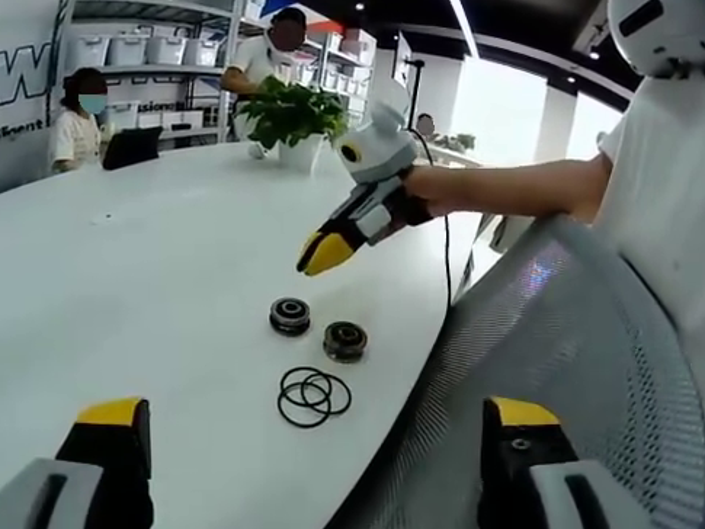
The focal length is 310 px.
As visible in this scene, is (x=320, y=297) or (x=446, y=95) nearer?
(x=320, y=297)

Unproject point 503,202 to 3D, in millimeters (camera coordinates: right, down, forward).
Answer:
(184, -74, 336)

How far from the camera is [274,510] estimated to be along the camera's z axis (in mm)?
149

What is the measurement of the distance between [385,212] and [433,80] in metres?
6.14

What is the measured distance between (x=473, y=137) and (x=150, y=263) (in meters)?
4.77

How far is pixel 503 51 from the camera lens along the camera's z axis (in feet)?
13.71

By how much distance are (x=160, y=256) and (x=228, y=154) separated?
83.4 centimetres

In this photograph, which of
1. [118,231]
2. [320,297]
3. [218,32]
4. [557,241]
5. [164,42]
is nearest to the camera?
[557,241]

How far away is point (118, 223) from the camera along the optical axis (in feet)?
1.45

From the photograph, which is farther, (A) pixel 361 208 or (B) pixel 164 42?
(B) pixel 164 42

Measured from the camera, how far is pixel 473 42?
3751 millimetres

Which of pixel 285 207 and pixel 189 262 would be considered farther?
pixel 285 207

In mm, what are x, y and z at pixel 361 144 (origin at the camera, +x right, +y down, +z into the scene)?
(10, -125, 305)

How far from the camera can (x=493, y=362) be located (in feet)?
0.81

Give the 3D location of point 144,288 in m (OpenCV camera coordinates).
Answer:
(-0.252, 0.030, 0.313)

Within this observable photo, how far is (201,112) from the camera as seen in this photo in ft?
7.75

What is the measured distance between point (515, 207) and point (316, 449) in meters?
0.34

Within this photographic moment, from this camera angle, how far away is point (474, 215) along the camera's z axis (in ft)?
2.81

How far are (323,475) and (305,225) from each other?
44.4 cm

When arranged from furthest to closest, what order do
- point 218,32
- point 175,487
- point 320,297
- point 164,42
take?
point 218,32, point 164,42, point 320,297, point 175,487

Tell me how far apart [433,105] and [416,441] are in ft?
20.14

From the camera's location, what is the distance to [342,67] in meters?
4.27

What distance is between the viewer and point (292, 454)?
0.630 feet
